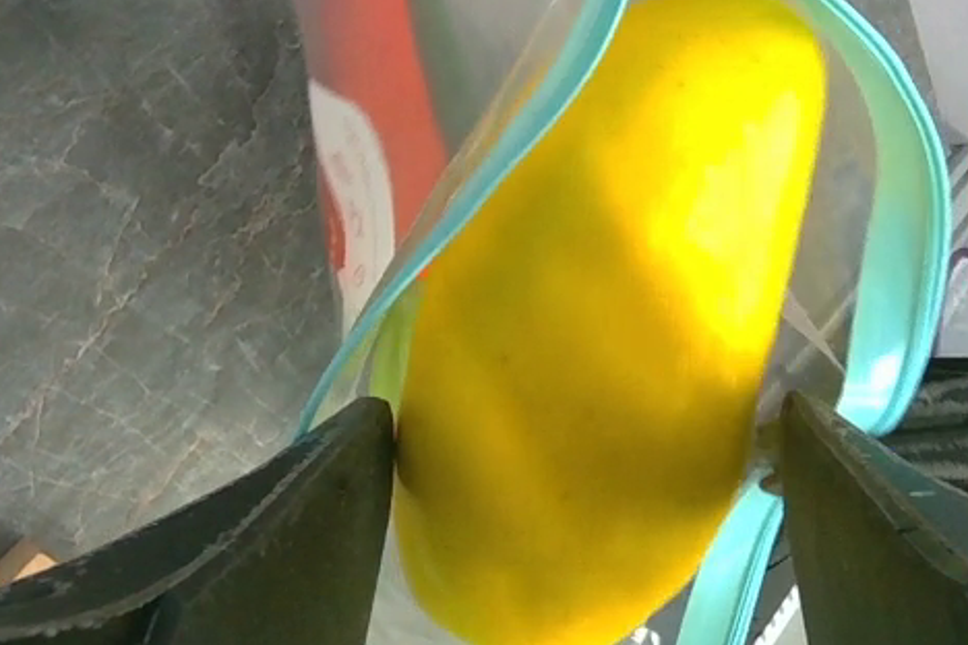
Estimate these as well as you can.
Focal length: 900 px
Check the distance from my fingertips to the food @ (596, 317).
2.6 cm.
